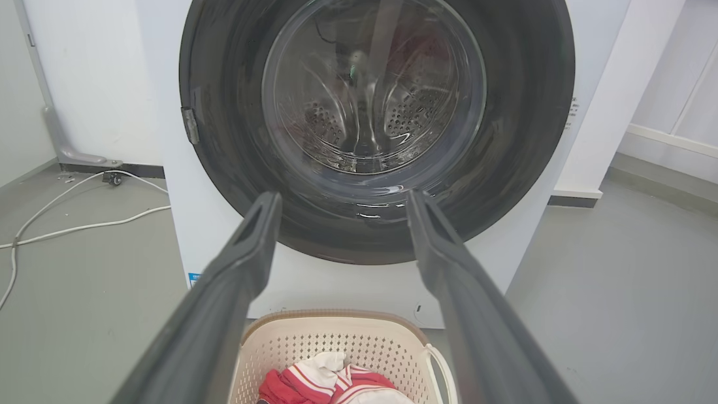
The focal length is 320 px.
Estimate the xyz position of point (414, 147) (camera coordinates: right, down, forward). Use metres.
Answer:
(0.088, -0.088, 0.517)

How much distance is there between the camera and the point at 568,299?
0.846 meters

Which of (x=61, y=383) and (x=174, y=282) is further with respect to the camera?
(x=174, y=282)

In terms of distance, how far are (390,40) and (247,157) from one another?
0.255 metres

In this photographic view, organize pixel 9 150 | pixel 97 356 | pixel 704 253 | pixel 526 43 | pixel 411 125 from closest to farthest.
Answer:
pixel 526 43
pixel 411 125
pixel 97 356
pixel 9 150
pixel 704 253

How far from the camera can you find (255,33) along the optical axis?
375mm

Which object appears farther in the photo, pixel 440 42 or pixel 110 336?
pixel 110 336

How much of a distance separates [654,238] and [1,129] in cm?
211.8

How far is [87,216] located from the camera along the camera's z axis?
3.074 feet

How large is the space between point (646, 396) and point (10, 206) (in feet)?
5.646

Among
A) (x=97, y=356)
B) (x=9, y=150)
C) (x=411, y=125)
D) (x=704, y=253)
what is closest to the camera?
(x=411, y=125)

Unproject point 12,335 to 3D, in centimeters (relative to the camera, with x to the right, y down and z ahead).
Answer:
(-69.6, 27.1, 60.4)

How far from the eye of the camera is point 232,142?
0.433m

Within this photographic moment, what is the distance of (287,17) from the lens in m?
0.383

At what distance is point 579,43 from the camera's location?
39.6 cm

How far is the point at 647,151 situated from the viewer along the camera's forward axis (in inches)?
62.12

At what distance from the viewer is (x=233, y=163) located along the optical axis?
44.5 cm

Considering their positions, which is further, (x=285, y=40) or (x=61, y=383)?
(x=61, y=383)

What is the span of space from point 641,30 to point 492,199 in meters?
0.946

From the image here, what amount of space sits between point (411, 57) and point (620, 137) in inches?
42.96

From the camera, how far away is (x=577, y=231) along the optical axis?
111.2 cm

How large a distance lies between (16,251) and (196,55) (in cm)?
87.5

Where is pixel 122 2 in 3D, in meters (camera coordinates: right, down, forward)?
(-0.680, -0.572, 0.840)
